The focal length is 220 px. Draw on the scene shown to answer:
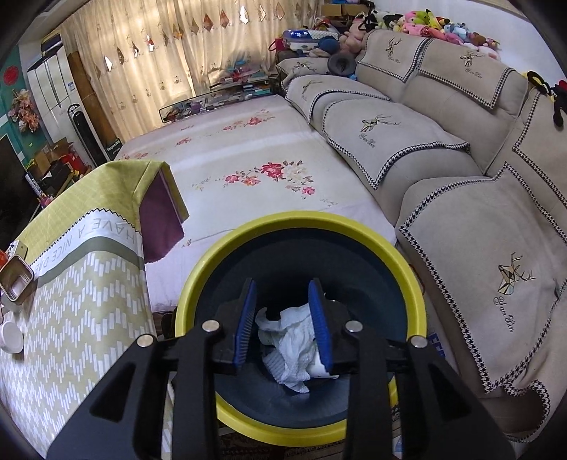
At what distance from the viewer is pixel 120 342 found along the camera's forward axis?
131 millimetres

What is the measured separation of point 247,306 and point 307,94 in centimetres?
148.6

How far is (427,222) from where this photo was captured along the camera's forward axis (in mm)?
524

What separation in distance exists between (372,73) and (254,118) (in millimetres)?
998

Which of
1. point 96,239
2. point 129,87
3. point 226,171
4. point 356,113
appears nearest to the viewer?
point 96,239

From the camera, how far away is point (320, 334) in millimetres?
79

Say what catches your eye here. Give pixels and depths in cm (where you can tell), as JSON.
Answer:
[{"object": "beige sofa", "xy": [461, 212], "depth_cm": 45.6}, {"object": "yellow-rimmed dark bin", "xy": [301, 219], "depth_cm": 23.5}, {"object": "flowered rug", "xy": [248, 159], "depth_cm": 116.3}, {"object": "crumpled white tissue", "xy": [296, 345]}, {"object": "table", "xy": [89, 283]}]

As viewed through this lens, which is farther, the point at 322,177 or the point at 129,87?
the point at 129,87

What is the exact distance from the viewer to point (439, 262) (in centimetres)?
48.3

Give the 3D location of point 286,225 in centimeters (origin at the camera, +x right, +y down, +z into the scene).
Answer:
(0.5, -0.7, 23.9)

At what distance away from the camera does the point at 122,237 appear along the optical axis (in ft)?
0.718

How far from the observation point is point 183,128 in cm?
168.4

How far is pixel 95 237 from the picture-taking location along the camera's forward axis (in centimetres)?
18.7

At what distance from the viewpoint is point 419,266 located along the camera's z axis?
2.049 feet

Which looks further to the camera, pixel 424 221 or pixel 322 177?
pixel 322 177

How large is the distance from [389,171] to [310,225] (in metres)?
0.590

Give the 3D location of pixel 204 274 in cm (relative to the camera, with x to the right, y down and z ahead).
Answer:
(-7.8, 4.2, 20.7)

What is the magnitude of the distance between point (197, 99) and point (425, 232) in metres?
2.383
